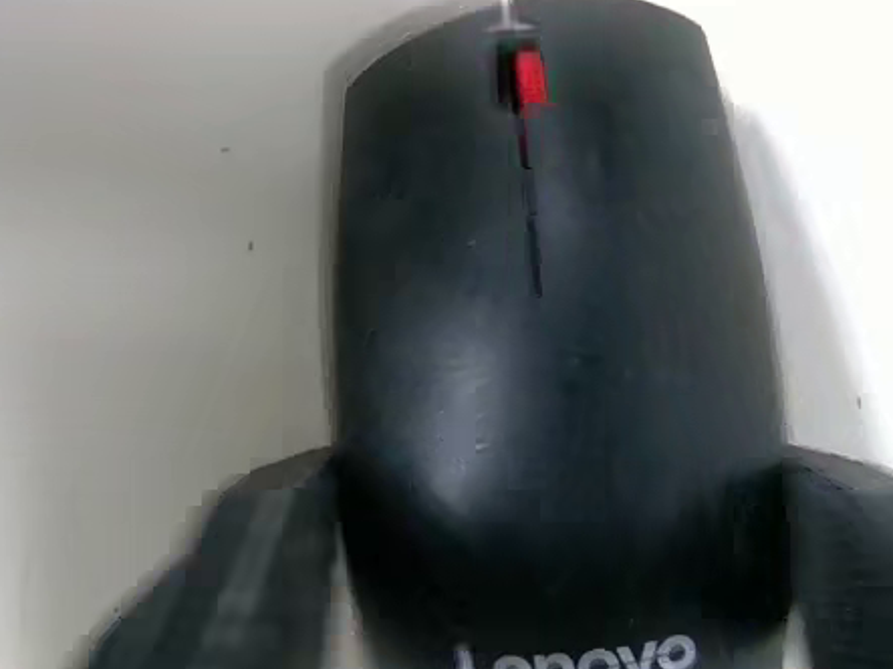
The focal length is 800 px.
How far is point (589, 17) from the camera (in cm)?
10.1
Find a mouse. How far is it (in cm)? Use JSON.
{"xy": [559, 379], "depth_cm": 8.7}
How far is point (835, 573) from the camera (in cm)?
7.7
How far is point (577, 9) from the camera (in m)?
0.102
